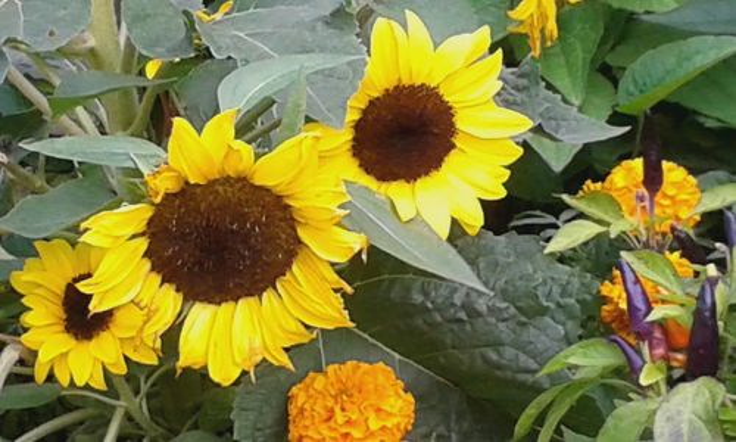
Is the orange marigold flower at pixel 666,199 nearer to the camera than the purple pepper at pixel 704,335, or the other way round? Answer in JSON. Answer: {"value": "purple pepper"}
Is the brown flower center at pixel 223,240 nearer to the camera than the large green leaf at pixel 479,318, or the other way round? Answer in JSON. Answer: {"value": "brown flower center"}
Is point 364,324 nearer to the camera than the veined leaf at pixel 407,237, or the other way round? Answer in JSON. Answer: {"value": "veined leaf at pixel 407,237"}
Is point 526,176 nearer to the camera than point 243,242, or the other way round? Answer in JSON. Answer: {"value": "point 243,242"}
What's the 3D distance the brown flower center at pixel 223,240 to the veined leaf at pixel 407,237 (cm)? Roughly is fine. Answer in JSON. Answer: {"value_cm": 9}
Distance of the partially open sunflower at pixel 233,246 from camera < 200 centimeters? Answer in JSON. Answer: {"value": true}
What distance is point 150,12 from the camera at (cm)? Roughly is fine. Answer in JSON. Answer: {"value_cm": 106}
